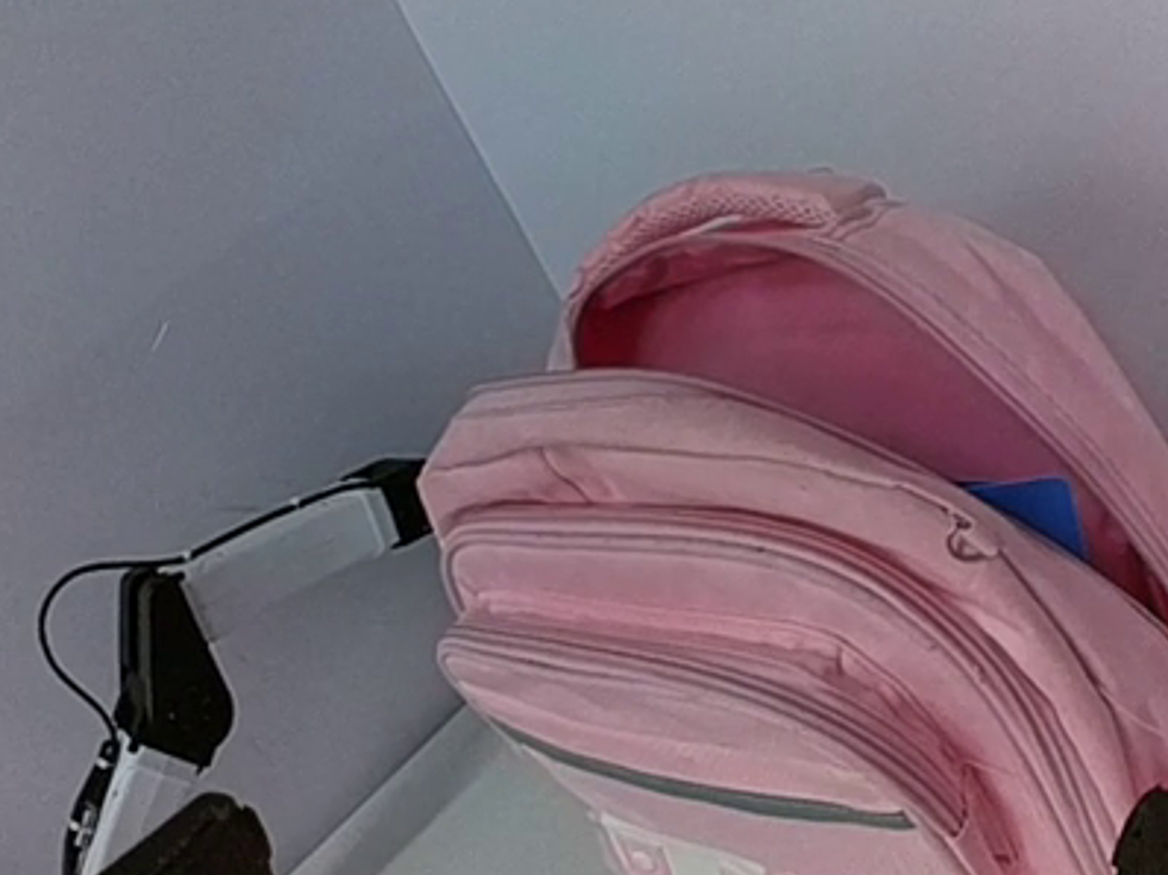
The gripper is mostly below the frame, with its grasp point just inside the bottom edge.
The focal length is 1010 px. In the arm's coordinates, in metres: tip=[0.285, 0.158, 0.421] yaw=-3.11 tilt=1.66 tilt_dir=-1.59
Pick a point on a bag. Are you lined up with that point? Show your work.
Bag: at (843, 612)
Going straight down, the gripper lands: below the image
Offset right in the image ~ 0.000 m
Offset up in the image ~ 0.152 m
Image right, in the arm's axes = (cos(yaw), sin(yaw)) = (cos(-3.11), sin(-3.11)) = (-1.000, -0.032)
Image up, in the arm's axes = (-sin(yaw), cos(yaw)) = (0.032, -1.000)
Move = offset right * image right + offset up * image up = 0.000 * (-1.000, -0.032) + 0.152 * (0.032, -1.000) = (0.005, -0.152) m
New position = tip + move = (0.285, 0.158) + (0.005, -0.152) = (0.290, 0.006) m
Length of the move = sqrt(0.005**2 + (-0.152)**2) = 0.152 m
Lined up (within 0.02 m)? 0.152 >= 0.02, so no
